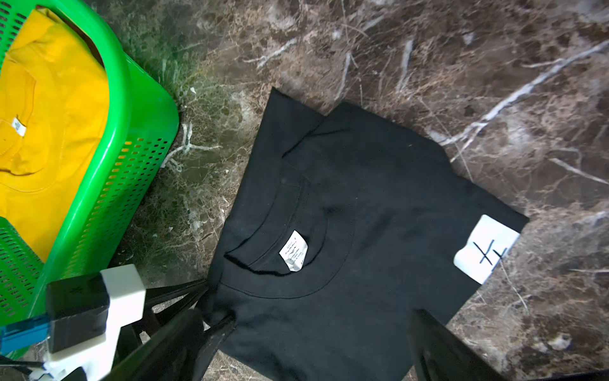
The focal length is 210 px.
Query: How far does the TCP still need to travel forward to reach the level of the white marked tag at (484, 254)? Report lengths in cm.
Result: Roughly 7.7 centimeters.
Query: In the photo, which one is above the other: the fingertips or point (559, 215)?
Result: Point (559, 215).
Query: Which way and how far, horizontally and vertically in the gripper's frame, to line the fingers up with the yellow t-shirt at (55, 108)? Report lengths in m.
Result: Left: 0.273 meters; up: 0.063 meters.
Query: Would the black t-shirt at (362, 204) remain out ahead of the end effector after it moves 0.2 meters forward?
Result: No.
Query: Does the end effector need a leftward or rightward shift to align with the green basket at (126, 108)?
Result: Left.
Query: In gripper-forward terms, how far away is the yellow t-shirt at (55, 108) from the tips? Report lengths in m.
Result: Roughly 0.185 meters.
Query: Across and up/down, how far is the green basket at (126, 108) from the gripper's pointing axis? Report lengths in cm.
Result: Left: 13.3 centimeters; up: 7.1 centimeters.
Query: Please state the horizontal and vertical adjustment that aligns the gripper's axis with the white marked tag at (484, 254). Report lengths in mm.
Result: Right: 152 millimeters; down: 33 millimeters.
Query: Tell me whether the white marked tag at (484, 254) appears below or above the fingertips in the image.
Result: Above.
